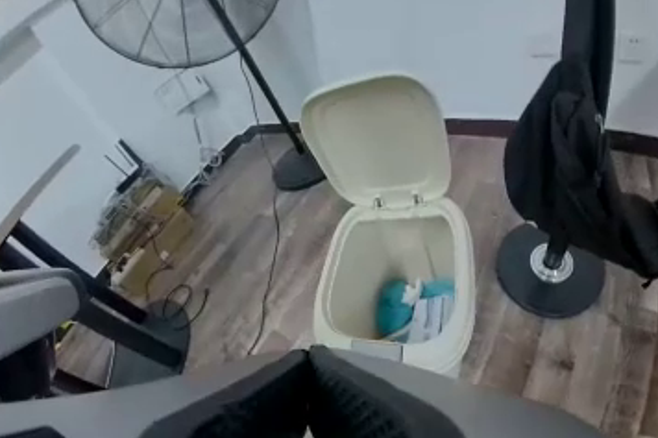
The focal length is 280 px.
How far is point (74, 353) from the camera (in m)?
1.372
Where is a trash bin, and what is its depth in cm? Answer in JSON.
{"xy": [377, 135], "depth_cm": 38.5}
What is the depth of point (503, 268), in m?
0.674
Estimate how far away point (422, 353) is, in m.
0.296
